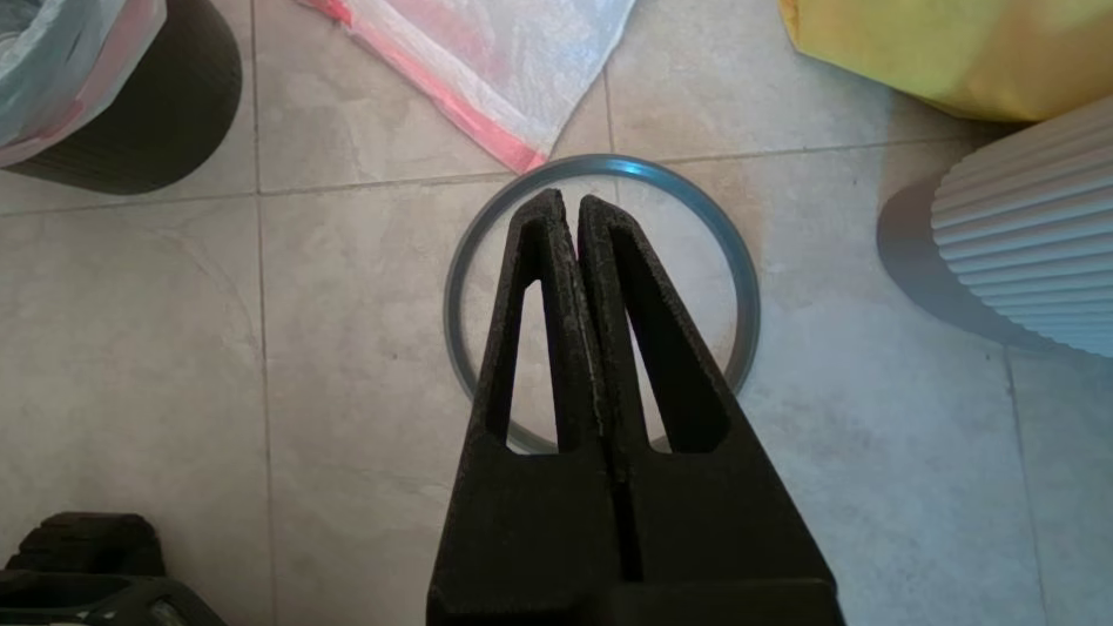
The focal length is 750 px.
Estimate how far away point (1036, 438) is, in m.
0.600
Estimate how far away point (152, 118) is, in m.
0.546
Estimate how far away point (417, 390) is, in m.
0.617
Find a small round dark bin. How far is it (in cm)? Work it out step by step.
Pixel: (143, 145)
Edges: (88, 190), (215, 9)
Size in pixels = √((215 - 88)² + (190 - 9)²) = 221 px
Real size ≈ 17.4 cm
Distance = focal length · real size / size in pixels = 750 · 17.4 / 221 = 59.0 cm
